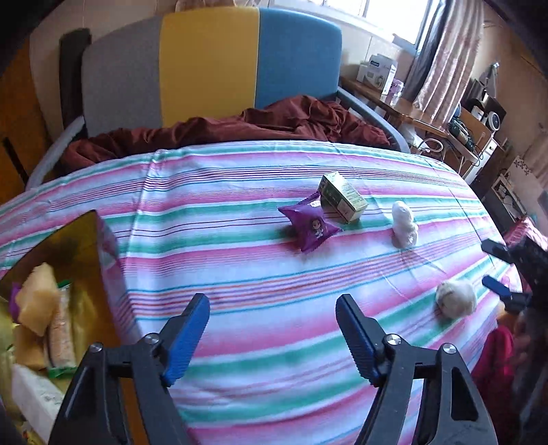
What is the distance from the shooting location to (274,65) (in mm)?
615

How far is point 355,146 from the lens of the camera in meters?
0.416

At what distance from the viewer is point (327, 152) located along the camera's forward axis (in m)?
0.373

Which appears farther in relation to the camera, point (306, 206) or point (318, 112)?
point (318, 112)

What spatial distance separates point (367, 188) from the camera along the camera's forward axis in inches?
13.00

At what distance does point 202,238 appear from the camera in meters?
0.228

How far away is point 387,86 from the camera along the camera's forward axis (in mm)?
810

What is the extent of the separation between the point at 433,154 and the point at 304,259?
124.7 cm

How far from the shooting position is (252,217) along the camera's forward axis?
0.256m

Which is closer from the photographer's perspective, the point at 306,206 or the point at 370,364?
the point at 370,364

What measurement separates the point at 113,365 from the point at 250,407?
0.439ft

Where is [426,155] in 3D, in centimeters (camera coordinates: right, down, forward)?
(86.8, -47.1, 88.2)

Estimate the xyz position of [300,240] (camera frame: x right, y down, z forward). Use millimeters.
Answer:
(32, 2, 240)

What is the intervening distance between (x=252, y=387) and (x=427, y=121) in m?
1.460

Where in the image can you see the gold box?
[85,274]

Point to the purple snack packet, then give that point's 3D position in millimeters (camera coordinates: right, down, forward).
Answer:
(310, 225), at (42, -15, 232)

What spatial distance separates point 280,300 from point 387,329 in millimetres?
128

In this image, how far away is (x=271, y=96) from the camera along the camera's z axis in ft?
2.345

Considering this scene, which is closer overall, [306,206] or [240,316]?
[240,316]
